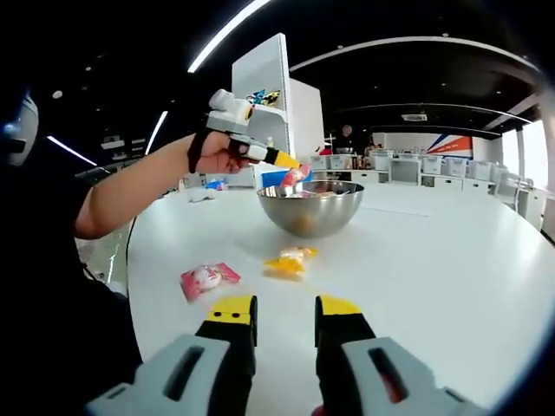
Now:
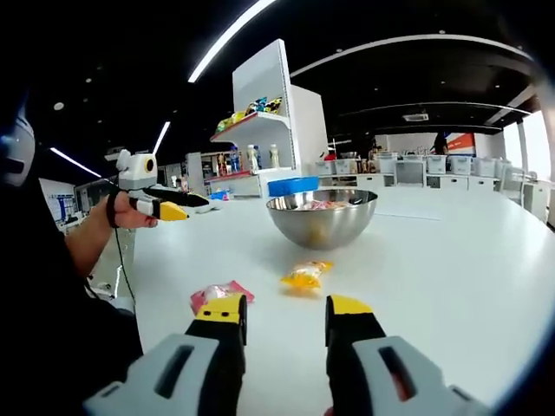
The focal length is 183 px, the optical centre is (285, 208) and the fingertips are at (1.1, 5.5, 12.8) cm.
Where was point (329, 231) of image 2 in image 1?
[314, 219]
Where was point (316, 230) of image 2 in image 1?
[302, 218]
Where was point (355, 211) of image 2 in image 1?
[341, 200]
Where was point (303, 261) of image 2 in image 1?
[288, 246]
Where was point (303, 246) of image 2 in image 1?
[290, 233]
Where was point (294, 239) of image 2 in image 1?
[281, 225]
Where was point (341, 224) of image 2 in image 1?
[327, 212]
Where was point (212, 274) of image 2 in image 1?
[201, 255]
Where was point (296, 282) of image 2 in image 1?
[281, 266]
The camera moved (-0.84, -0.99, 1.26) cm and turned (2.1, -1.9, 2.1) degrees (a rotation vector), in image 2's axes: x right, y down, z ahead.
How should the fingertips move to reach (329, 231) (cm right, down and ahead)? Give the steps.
Same point in image 1: (314, 219)
Lens distortion: small
Without the rotation = (314, 219) rotated by (-2.1, 1.9, -2.1) degrees = (321, 225)
Shift in x = 321 - 329 = -8 px, too small to triangulate
Depth ≈ 25.1 cm
Right of the camera ≈ 6.1 cm
Down from the camera ≈ 3.3 cm
Offset = (right, down, depth) - fingertips = (6.1, 3.3, 25.1) - (1.1, 5.5, 12.8) = (5.0, -2.2, 12.3) cm
Between the fingers? no
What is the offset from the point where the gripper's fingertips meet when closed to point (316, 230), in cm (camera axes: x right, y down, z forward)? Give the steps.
Same point in image 1: (302, 218)
Lens distortion: small
Without the rotation = (302, 218) rotated by (-2.1, 1.9, -2.1) degrees = (309, 224)
Shift in x = 309 - 316 = -7 px, too small to triangulate
Depth ≈ 25.4 cm
Right of the camera = (x - centre x) × depth / focal length = (316 - 285) × 25.4 / 183 = 4.3 cm
Down from the camera = (y - centre y) × depth / focal length = (230 - 208) × 25.4 / 183 = 3.1 cm
Offset = (right, down, depth) - fingertips = (4.3, 3.1, 25.4) - (1.1, 5.5, 12.8) = (3.2, -2.4, 12.6) cm
Between the fingers? no
